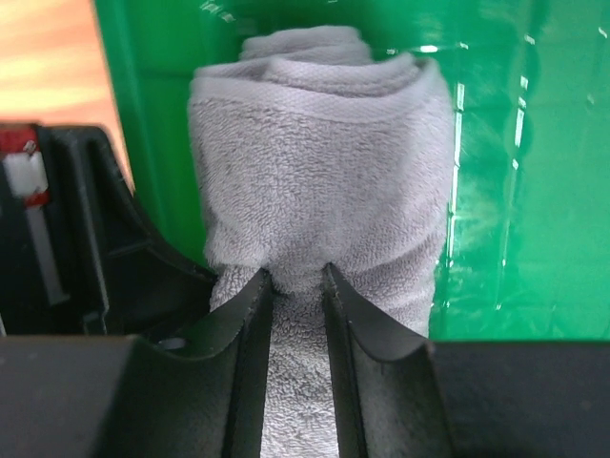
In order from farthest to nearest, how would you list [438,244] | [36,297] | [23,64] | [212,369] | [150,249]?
1. [23,64]
2. [438,244]
3. [150,249]
4. [36,297]
5. [212,369]

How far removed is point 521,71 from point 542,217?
69 millimetres

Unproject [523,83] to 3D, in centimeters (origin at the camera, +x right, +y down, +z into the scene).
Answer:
(9.8, -6.3, 16.1)

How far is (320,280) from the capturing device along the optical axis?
0.474 ft

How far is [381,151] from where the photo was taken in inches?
5.25

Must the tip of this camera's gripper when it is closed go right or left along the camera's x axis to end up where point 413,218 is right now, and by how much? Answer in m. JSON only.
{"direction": "right", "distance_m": 0.044}

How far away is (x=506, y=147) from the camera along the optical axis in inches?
6.70

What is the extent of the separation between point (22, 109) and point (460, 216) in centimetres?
24.6

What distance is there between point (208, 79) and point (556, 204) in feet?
0.548

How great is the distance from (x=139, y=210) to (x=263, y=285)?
4.5 cm

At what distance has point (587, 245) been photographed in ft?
0.589

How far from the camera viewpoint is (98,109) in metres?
0.199

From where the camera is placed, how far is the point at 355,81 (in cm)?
13.0

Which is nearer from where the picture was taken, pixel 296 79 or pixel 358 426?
pixel 358 426

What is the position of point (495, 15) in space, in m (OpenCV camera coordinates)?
(0.083, -0.090, 0.155)

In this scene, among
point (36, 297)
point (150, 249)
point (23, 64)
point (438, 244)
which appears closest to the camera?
point (36, 297)

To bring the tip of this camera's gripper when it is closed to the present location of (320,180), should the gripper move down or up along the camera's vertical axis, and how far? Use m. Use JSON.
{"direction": "up", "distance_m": 0.037}

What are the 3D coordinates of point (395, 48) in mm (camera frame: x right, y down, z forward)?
(42, -81, 165)

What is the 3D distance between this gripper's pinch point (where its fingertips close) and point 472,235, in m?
0.097

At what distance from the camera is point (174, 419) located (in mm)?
43

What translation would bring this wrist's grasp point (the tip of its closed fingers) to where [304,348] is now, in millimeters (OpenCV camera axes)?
(3, 29, 1)

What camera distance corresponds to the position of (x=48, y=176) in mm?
93

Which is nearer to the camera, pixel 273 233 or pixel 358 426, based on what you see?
pixel 358 426

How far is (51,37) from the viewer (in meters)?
0.190

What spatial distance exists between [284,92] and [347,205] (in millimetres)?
46

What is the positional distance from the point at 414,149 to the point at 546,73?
0.259 ft

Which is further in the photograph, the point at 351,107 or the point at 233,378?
the point at 351,107
